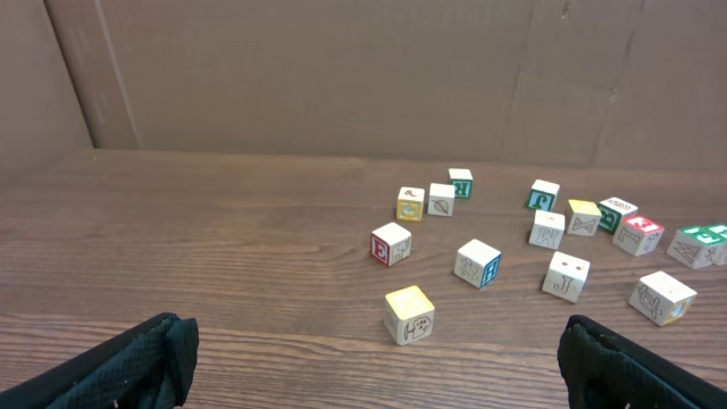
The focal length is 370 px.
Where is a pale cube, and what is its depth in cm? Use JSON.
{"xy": [662, 299], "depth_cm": 30.3}
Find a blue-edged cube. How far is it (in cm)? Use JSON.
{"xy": [478, 257], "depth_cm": 34.1}
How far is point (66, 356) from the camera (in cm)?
28.0
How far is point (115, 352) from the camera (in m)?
0.071
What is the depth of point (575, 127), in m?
0.574
